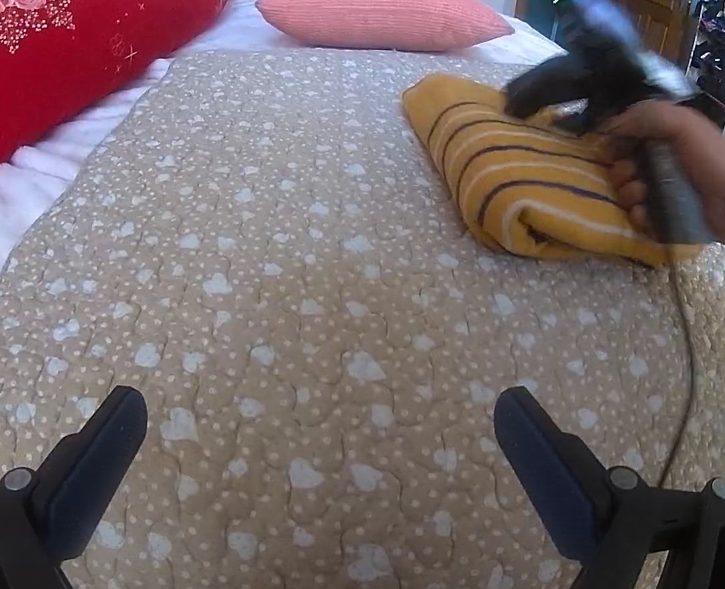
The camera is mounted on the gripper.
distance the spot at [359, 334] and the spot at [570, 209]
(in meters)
0.141 meters.
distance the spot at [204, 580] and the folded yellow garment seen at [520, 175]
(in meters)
0.255 meters.
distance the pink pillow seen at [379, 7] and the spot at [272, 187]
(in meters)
0.418 meters.
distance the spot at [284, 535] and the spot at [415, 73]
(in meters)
0.536 meters.
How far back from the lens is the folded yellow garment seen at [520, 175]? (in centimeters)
22.2 centimeters.
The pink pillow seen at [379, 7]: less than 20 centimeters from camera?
No.
